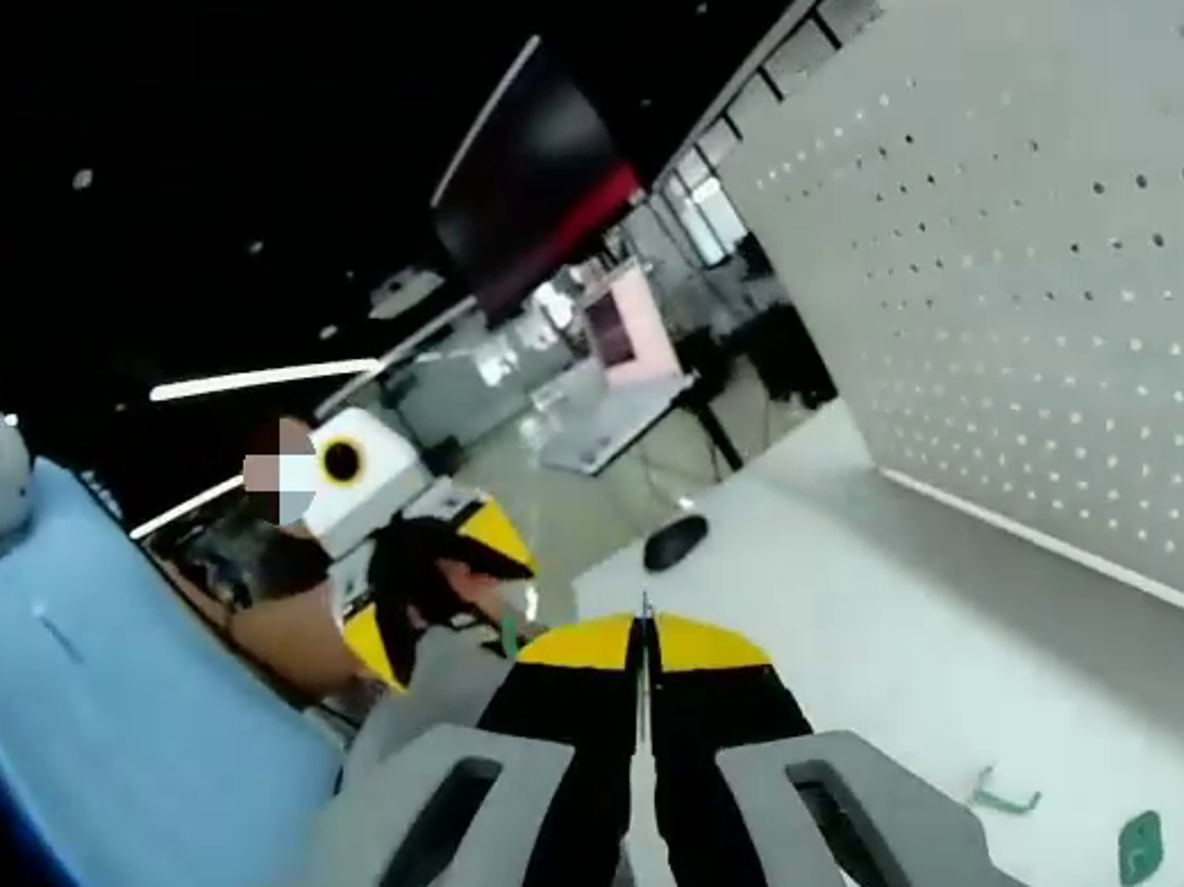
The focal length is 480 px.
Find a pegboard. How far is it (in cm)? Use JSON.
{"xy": [1021, 280], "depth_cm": 19.5}
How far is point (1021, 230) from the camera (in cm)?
17.8
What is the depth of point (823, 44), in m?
2.988
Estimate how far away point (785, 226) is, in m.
0.394
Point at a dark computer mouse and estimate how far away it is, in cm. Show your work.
Location: (666, 549)
Opposite edges: (646, 567), (699, 514)
Size in the image = √((699 − 646)² + (567 − 514)²) = 75 px
Actual size ≈ 9.7 cm
Depth = focal length × actual size ÷ size in the image = 480 × 9.7 ÷ 75 = 62.1 cm
